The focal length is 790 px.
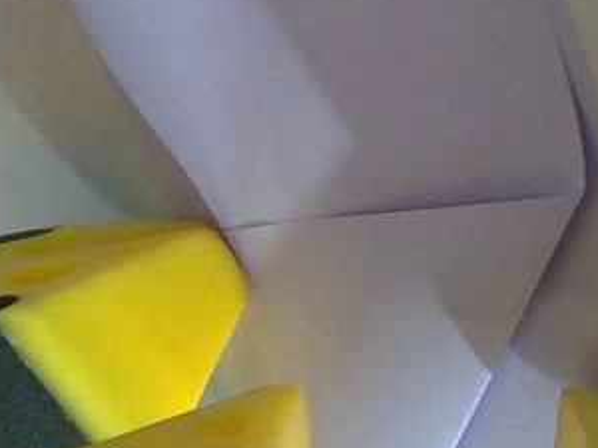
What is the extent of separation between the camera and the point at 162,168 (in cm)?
15.2

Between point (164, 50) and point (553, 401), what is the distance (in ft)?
0.271

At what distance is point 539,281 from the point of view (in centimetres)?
9.1

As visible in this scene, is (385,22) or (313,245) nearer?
(385,22)

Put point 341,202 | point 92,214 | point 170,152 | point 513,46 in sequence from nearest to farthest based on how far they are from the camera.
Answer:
point 513,46 < point 341,202 < point 170,152 < point 92,214

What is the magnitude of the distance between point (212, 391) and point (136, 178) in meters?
0.050

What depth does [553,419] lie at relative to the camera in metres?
0.100

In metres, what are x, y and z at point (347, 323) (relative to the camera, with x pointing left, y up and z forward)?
(-0.008, -0.016, 0.127)

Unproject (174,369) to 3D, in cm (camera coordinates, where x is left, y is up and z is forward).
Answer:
(1.9, -2.2, 12.8)

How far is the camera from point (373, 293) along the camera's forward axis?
0.387 feet

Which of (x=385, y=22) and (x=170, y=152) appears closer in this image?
(x=385, y=22)

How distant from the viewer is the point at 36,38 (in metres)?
0.170

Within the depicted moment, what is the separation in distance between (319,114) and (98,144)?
0.074 meters

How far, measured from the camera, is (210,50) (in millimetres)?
123

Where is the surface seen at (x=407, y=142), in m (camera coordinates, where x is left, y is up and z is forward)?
(-0.014, 0.010, 0.098)

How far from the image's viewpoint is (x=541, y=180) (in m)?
0.084

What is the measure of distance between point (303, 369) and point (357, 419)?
0.044ft

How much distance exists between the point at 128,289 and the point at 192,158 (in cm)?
2.8

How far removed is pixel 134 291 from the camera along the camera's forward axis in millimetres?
125

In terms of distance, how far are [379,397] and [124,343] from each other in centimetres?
4.0

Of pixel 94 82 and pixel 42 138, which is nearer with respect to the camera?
pixel 94 82

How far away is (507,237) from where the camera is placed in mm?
92

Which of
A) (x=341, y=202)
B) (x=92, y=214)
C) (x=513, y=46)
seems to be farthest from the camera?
(x=92, y=214)
